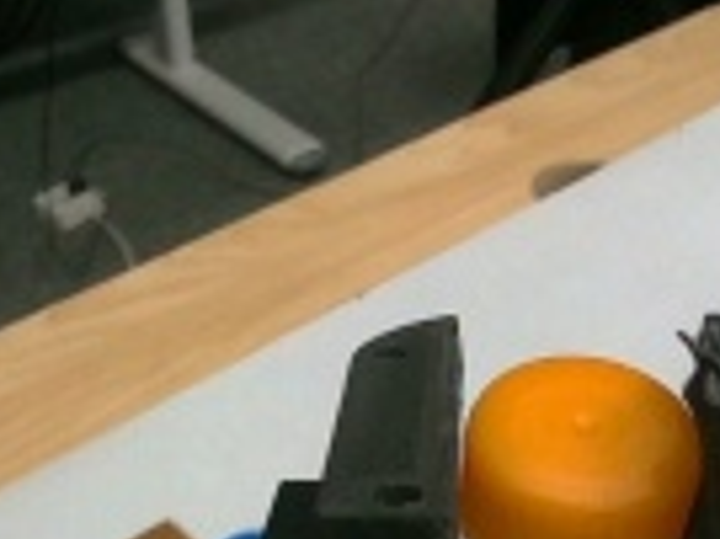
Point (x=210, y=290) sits 482mm from the camera.
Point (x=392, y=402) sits 88mm from the camera.
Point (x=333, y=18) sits 2203mm from the camera.
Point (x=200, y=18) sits 2205mm from the camera.
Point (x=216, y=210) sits 1661mm from the camera.
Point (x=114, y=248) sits 1585mm from the camera.
